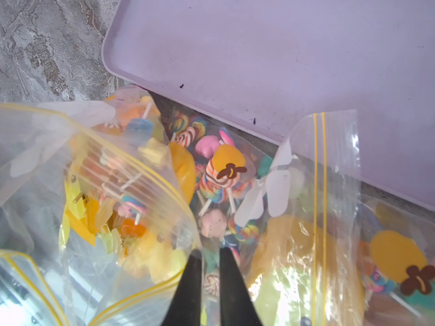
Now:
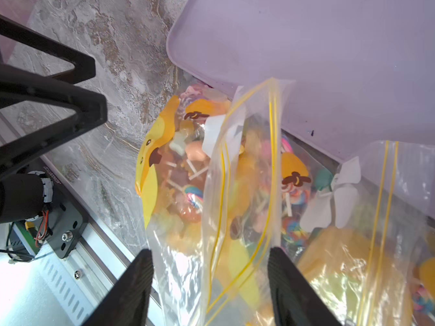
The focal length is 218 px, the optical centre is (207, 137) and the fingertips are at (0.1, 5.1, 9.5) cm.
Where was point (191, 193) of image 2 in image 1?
[128, 202]
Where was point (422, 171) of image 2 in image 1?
[349, 136]
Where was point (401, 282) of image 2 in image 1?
[347, 266]
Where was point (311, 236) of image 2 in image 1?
[260, 231]
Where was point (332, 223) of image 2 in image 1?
[265, 212]
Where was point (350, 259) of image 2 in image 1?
[295, 249]
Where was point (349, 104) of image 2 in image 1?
[285, 84]
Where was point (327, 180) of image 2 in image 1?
[267, 167]
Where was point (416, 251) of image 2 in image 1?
[356, 228]
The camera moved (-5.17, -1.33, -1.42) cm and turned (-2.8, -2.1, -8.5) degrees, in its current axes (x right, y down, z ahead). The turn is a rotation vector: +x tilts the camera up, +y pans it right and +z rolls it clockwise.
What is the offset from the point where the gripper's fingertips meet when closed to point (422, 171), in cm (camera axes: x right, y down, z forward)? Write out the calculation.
Match in image 1: (349, 136)
Lens distortion: small
Without the rotation = (349, 136) rotated by (2.8, 2.1, 8.5) degrees = (360, 147)
Parallax in x = 360 − 422 = -62 px
Pixels from centre = 360 − 207 = 153 px
Depth = (focal length × move right − pixels from centre × move ahead) ÷ parallax = (218 × (-5.17) − 153 × (-1.42)) ÷ (-62) = (-1127.06 − (-217.26)) ÷ (-62) = -909.8 ÷ (-62) = 14.7 cm
Right of the camera = (x − centre x) × depth ÷ focal length = (422 − 207) × 14.7 ÷ 218 = 14.5 cm
Down from the camera = (y − centre y) × depth ÷ focal length = (171 − 137) × 14.7 ÷ 218 = 2.3 cm
Offset = (right, down, depth) − fingertips = (14.5, 2.3, 14.7) − (0.1, 5.1, 9.5) = (14.4, -2.8, 5.2) cm
Would closing now pinch that exact spot? no
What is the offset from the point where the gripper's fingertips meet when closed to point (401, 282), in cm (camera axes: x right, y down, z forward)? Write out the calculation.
Match in image 1: (347, 266)
Lens distortion: small
Without the rotation = (347, 266) rotated by (2.8, 2.1, 8.5) degrees = (334, 274)
Parallax in x = 334 − 401 = -67 px
Pixels from centre = 334 − 207 = 127 px
Depth = (focal length × move right − pixels from centre × move ahead) ÷ parallax = (218 × (-5.17) − 127 × (-1.42)) ÷ (-67) = (-1127.06 − (-180.34)) ÷ (-67) = -946.72 ÷ (-67) = 14.1 cm
Right of the camera ≈ 12.6 cm
Down from the camera ≈ 8.8 cm
Offset = (right, down, depth) − fingertips = (12.6, 8.8, 14.1) − (0.1, 5.1, 9.5) = (12.5, 3.7, 4.6) cm
Would closing now pinch that exact spot? no
